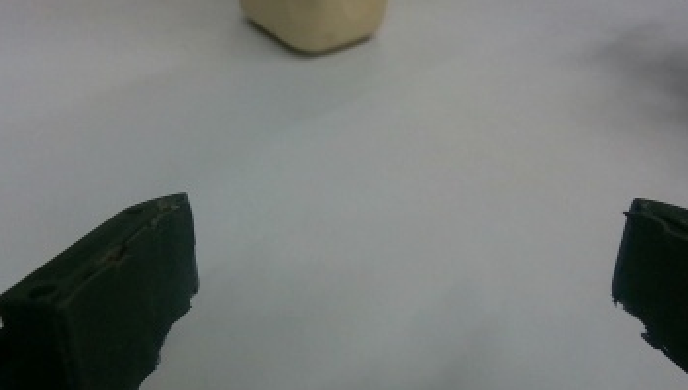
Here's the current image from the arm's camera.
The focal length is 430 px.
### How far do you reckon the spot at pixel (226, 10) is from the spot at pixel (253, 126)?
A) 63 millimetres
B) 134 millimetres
B) 134 millimetres

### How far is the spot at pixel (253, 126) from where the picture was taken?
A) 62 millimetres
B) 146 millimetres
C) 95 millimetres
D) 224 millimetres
D) 224 millimetres

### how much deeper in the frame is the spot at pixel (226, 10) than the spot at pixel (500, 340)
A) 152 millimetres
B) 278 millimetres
A) 152 millimetres

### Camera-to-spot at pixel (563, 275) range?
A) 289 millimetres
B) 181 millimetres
B) 181 millimetres

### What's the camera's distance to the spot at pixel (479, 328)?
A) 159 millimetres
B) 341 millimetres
A) 159 millimetres

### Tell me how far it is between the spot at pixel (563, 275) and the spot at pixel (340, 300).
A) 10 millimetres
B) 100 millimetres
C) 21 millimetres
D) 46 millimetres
B) 100 millimetres

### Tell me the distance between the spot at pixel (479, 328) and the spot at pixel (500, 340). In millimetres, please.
9 millimetres

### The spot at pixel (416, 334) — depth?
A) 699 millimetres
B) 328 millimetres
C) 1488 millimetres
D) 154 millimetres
D) 154 millimetres

